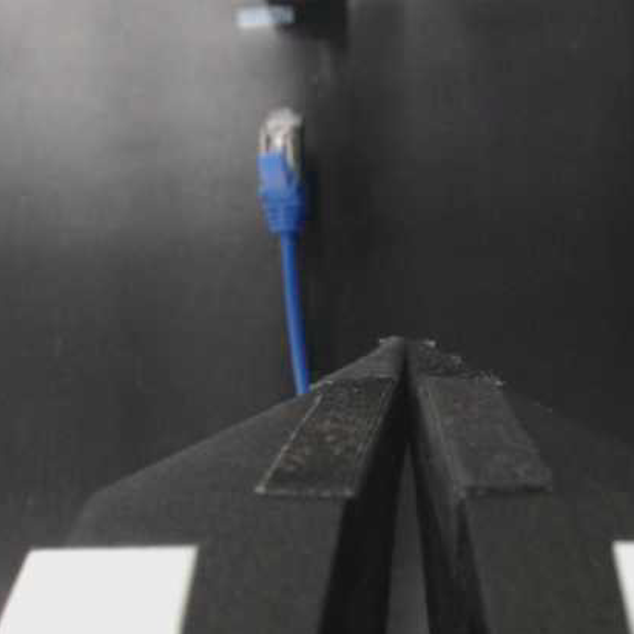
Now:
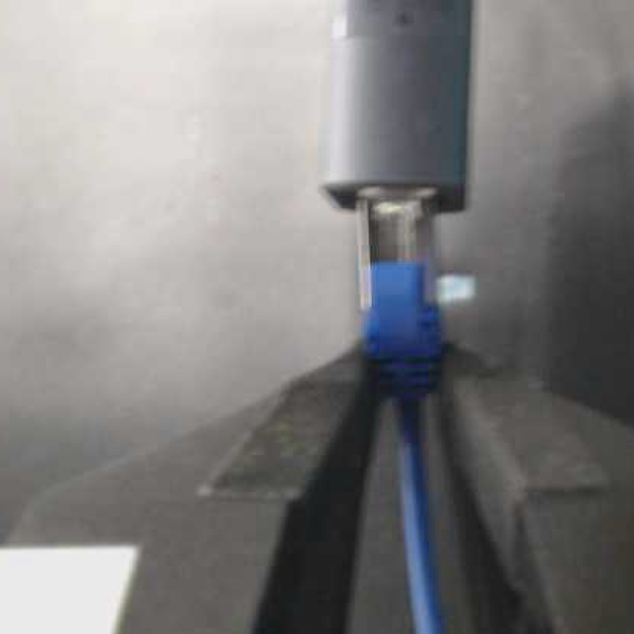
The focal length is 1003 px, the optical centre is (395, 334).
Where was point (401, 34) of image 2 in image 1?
out of view
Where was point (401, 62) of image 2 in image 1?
out of view
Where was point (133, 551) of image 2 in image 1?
on the gripper
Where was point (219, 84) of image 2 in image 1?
out of view
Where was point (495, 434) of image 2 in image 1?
on the gripper
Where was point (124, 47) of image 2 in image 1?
out of view
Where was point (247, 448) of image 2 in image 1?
on the gripper
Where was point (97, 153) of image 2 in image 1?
out of view
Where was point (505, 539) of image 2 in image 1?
on the gripper
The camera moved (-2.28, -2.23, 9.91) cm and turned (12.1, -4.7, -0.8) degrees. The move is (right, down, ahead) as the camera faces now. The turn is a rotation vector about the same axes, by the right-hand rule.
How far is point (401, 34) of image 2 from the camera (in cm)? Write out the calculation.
In image 1: out of view, so can't triangulate
Depth ≈ 14.1 cm
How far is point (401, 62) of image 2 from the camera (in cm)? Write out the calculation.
In image 1: out of view, so can't triangulate
Depth ≈ 14.1 cm
